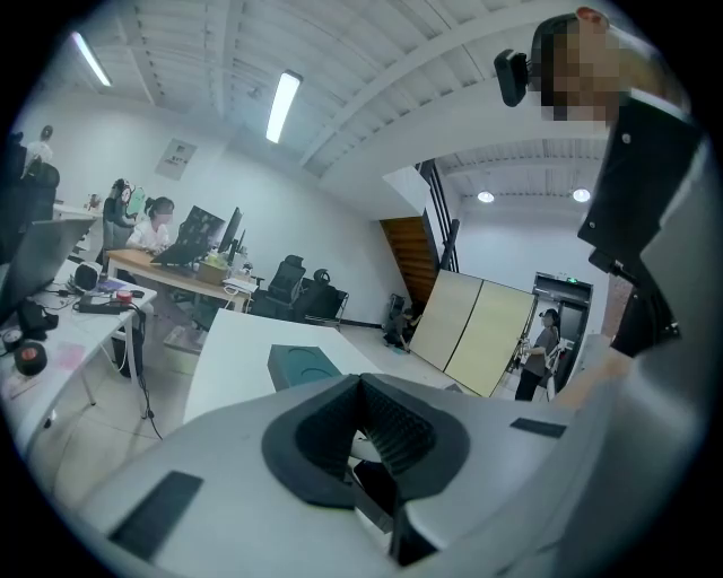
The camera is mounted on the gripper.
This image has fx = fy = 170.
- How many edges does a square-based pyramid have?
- A square-based pyramid has eight edges.
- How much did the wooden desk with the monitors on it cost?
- I can't tell the desk's price from the photo.
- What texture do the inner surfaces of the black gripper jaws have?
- Ribbed, with raised ridges
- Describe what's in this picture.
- A fisheye view from a gripper shows a white-walled office with desks, computer screens, office chairs, a few people, a staircase and some large pale panels.
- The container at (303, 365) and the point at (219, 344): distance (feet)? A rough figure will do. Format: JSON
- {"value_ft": 1}
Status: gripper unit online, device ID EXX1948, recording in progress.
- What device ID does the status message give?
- The device ID is EXX1948.
